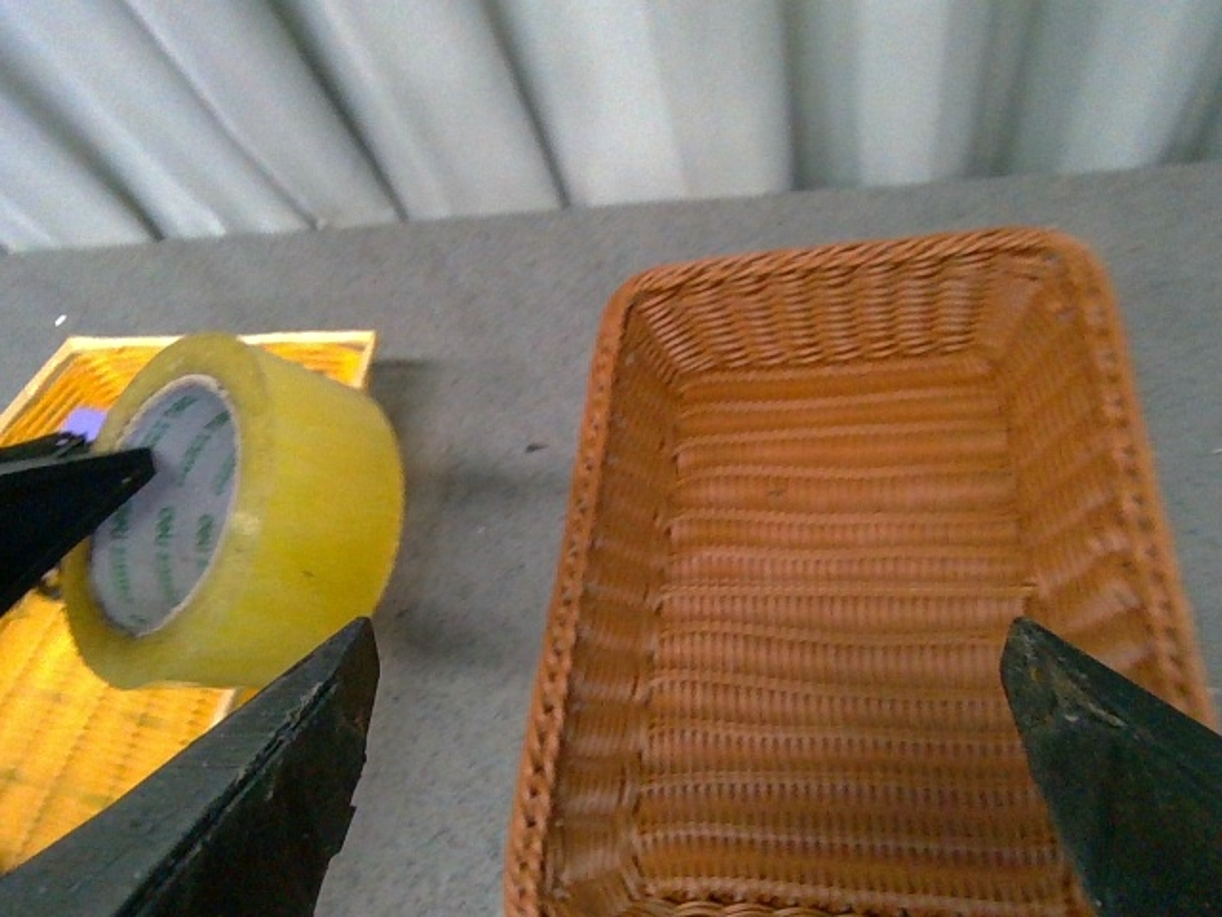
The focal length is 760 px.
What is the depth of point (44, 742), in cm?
44.0
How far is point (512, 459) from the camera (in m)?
0.467
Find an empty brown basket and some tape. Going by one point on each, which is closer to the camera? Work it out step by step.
Empty brown basket: at (862, 572), depth ~ 36.2 cm
Tape: at (287, 518), depth ~ 21.7 cm
Depths: 21.7 < 36.2
Closer to the camera: tape
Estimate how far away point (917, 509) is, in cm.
37.2
